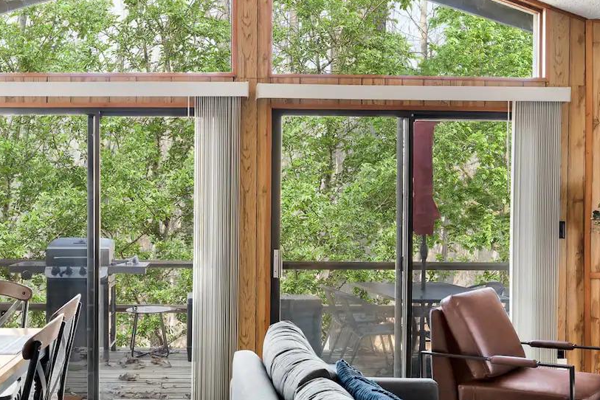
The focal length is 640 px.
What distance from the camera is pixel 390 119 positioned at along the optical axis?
4.55 m

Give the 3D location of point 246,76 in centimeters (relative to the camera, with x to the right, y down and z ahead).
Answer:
(-38, -84, 436)

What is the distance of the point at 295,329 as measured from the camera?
2.84 m

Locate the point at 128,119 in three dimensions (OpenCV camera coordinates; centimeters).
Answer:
(-119, -56, 430)

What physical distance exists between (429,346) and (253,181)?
169 cm

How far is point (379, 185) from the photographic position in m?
4.54

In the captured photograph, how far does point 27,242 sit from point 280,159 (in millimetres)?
1836

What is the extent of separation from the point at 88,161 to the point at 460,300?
8.32ft

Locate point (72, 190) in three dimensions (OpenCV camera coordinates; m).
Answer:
(-1.56, -0.07, 4.22)

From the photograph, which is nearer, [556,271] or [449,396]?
[449,396]

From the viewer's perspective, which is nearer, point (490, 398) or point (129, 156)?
point (490, 398)

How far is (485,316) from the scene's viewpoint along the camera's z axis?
148 inches

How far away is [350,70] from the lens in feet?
14.8

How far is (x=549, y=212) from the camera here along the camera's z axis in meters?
4.57

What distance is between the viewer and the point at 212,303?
13.8ft

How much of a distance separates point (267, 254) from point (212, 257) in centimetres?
39

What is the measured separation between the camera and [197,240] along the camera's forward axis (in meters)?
4.22

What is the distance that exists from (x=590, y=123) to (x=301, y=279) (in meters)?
2.24

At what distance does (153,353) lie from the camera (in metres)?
4.32

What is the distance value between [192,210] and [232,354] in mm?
1017
